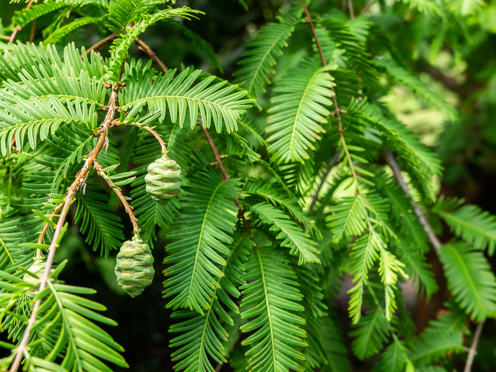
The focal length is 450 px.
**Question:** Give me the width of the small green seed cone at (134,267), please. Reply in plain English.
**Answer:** It's about 13 mm across.

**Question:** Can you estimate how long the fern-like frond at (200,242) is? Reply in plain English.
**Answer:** Around 54 mm, longest side.

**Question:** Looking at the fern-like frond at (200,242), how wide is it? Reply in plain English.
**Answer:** The fern-like frond at (200,242): about 25 mm.

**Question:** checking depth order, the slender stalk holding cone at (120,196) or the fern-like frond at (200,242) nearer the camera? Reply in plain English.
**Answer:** The slender stalk holding cone is closer to the camera.

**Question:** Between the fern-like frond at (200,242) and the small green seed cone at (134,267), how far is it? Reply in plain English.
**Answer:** Around 32 mm, point to point.

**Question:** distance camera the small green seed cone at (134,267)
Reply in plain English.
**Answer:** Looks like 155 mm.

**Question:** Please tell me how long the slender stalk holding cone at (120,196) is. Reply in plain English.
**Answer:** I'd put the slender stalk holding cone at (120,196) at 30 mm.

